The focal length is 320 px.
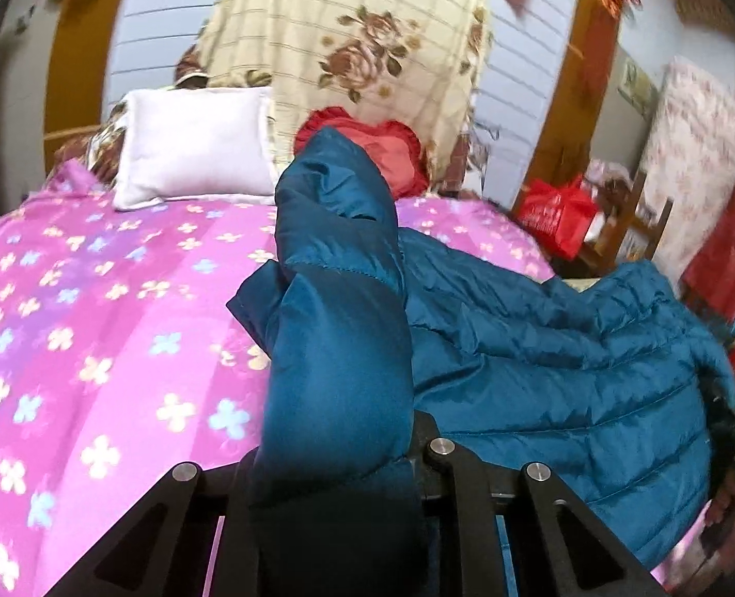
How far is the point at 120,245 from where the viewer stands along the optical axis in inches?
16.83

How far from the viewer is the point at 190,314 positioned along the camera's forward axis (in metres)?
0.355

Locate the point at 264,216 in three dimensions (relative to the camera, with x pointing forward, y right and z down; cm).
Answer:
(64.0, -21.8, -17.6)

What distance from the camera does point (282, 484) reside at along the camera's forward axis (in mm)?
58

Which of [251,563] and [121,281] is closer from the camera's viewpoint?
[251,563]

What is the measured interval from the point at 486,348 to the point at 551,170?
4.789 ft

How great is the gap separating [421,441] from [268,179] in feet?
2.631

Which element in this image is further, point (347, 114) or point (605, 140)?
point (605, 140)

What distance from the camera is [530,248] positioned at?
33.74 inches

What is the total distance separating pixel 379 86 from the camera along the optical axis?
2.968ft

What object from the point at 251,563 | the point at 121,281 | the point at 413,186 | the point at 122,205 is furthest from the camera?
the point at 413,186

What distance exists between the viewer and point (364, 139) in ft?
3.157

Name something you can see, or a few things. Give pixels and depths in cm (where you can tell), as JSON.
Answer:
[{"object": "large teal quilted puffer jacket", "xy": [544, 356]}, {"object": "white pillow", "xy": [192, 149], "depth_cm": 61.7}, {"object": "pink flowered sheet", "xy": [79, 335]}, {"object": "red heart cushion", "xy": [399, 149], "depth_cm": 102.1}]

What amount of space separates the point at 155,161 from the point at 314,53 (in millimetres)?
589

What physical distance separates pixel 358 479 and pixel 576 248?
1383 millimetres

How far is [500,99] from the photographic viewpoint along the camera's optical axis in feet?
3.453

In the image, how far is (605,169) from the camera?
101.4cm

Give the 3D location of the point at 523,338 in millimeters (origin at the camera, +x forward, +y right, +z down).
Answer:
(224, 120, 29)
